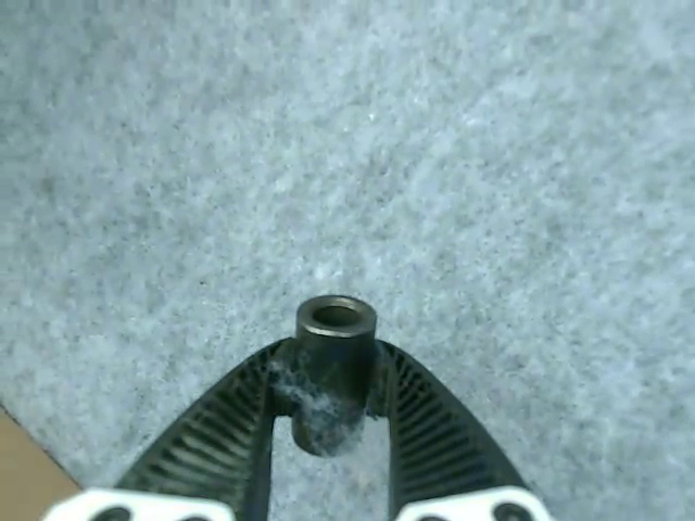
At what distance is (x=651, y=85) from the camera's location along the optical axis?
122 mm

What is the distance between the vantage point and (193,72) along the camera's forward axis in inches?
6.15

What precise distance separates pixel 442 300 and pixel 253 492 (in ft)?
0.254

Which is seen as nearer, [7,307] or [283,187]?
[283,187]

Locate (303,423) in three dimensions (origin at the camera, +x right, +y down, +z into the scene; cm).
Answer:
(-1.2, 3.6, 10.9)

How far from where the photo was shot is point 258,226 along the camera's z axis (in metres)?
0.154

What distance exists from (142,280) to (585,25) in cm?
15.3

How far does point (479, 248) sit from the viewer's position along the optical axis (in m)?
0.136

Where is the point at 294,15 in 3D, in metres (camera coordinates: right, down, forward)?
(-0.019, -0.073, 0.146)

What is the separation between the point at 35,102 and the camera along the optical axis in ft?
0.573

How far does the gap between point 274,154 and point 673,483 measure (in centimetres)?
14.4

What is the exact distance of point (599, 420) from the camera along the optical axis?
13.2cm

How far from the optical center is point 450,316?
14.0cm

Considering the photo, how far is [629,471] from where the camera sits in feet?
0.429

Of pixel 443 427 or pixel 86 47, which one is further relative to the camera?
pixel 86 47

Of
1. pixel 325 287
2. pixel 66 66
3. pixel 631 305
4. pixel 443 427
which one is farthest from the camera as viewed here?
pixel 66 66

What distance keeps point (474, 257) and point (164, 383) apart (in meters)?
0.112

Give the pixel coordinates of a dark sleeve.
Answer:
[338, 321]
